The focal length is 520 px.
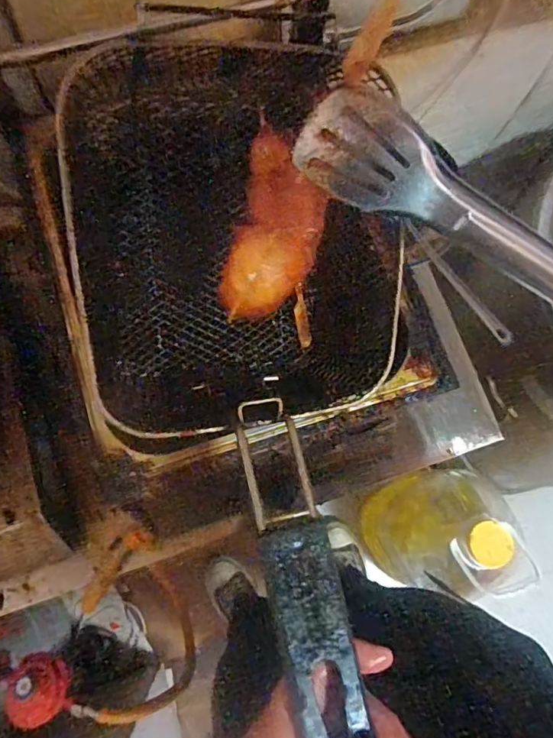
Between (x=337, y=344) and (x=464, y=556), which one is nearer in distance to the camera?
(x=337, y=344)

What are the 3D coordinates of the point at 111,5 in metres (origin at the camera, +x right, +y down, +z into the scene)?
(-0.193, -0.425, 0.582)

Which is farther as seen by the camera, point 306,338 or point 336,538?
point 336,538

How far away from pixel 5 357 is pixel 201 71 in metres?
0.378

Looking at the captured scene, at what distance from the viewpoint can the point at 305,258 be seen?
0.917ft

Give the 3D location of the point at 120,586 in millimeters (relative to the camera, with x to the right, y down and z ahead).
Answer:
(-402, 554, 1328)

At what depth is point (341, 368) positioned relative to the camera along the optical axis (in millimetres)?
416

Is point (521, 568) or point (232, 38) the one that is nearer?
point (232, 38)

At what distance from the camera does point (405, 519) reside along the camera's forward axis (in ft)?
4.716

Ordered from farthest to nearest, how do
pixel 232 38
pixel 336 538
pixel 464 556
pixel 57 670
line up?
pixel 336 538 → pixel 464 556 → pixel 57 670 → pixel 232 38

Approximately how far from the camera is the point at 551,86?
848mm

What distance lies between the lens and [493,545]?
3.306 feet

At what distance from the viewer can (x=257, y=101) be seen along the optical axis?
34.9cm

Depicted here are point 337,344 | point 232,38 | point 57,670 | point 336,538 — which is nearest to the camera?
point 232,38

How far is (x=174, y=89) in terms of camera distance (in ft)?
1.135

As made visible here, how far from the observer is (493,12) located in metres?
0.721

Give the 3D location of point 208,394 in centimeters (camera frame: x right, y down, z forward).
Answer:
(-5.3, 1.9, 39.8)

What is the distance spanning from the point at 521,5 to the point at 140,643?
150.2cm

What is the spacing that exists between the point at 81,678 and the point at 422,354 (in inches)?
48.11

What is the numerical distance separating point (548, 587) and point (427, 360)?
1603mm

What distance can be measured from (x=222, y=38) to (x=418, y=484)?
1.303 m

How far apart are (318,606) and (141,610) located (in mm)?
1233

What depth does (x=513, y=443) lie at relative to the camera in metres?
1.035
